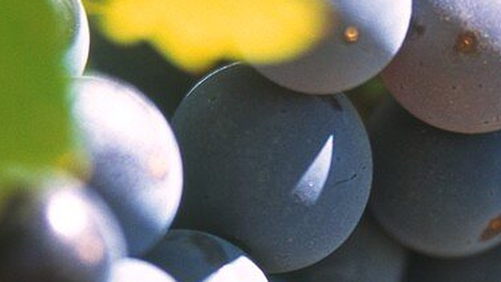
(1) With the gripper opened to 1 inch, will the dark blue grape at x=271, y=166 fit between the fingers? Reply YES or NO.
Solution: YES
